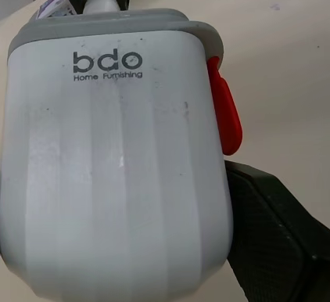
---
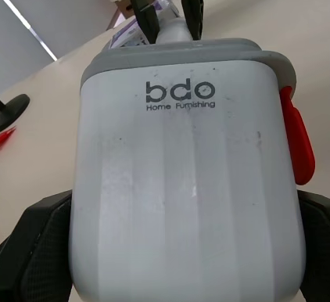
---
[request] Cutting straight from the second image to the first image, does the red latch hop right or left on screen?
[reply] Left
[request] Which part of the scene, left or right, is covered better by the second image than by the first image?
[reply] Left
